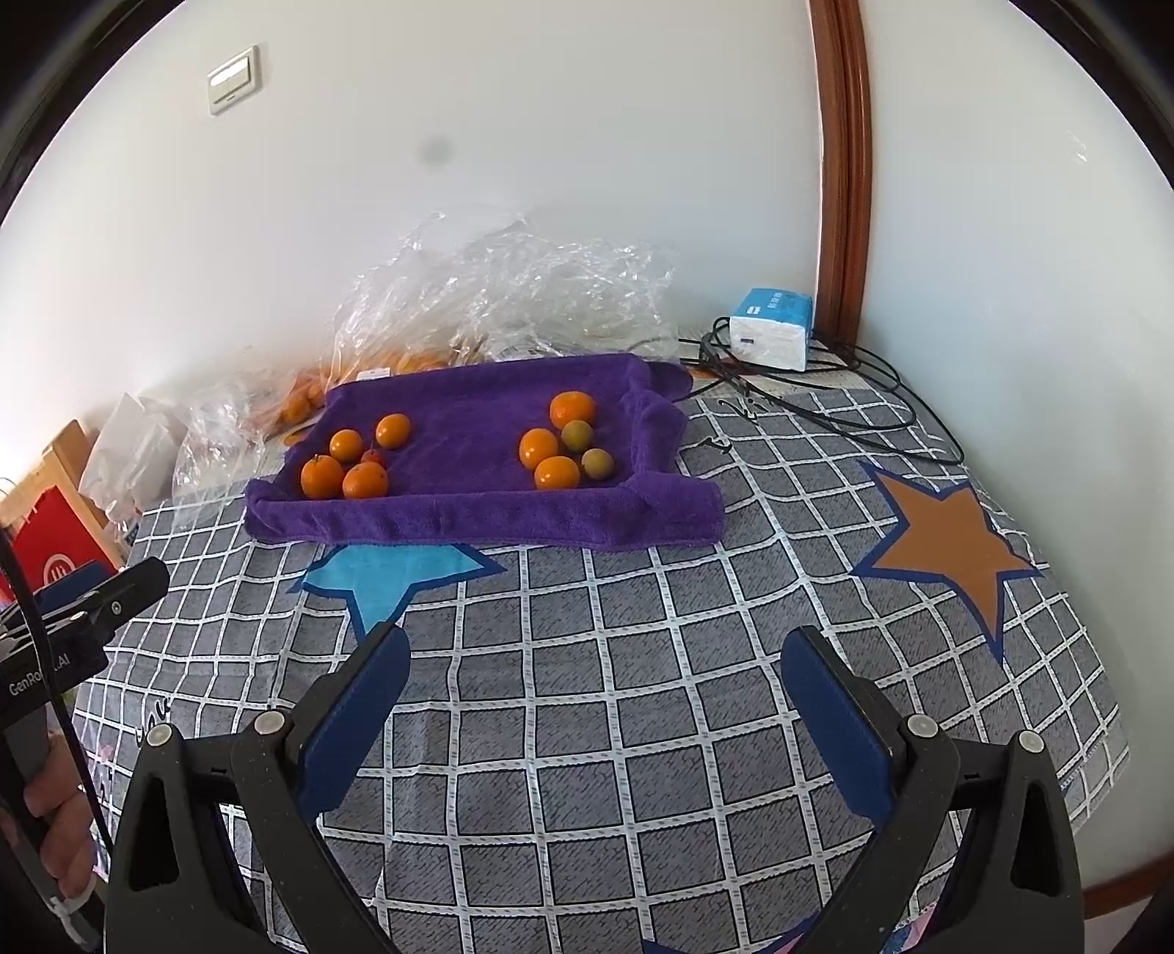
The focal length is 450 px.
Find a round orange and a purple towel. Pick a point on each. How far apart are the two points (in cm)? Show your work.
Round orange: at (556, 472), depth ≈ 32.3 cm
Purple towel: at (658, 501), depth ≈ 28.2 cm
Offset across the image ≈ 7.0 cm
Depth offset = 32.3 - 28.2 = 4.1 cm
Total distance = √(offset across the image² + depth offset²) = √(7.0² + 4.1²) = 8.1 cm
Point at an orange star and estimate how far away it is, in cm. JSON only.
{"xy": [943, 538], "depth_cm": 26.5}
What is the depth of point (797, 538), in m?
0.281
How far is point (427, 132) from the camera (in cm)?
38.3
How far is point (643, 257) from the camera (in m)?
0.429
